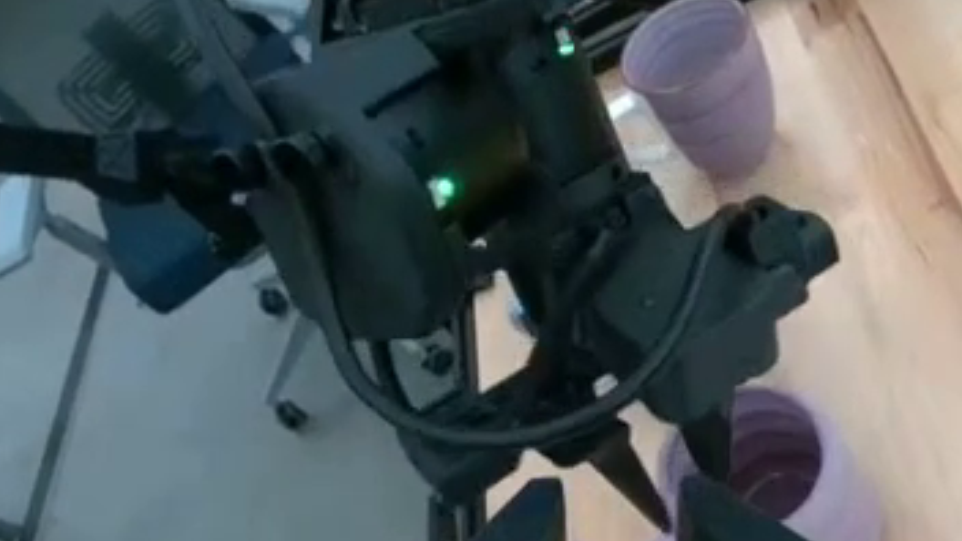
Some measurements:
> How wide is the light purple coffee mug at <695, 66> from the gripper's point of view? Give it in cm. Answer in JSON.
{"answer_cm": 7.5}
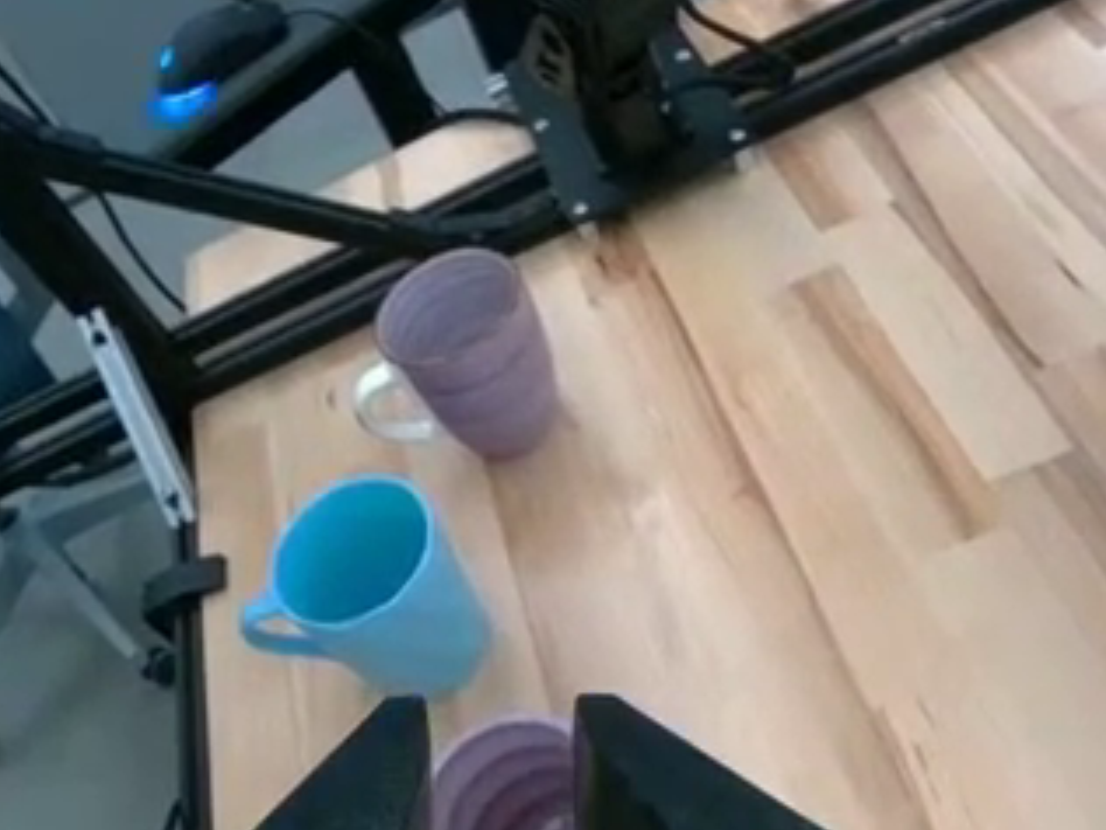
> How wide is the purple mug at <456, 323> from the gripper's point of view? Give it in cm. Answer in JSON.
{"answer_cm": 9.7}
